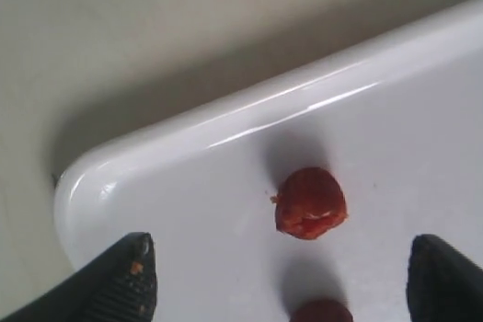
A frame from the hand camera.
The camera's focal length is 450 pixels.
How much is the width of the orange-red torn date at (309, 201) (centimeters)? 2.7cm.
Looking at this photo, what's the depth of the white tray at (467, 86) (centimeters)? 17.1cm.
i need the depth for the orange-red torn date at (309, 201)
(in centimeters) 16.2cm.
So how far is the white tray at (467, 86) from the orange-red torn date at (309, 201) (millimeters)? 74mm.
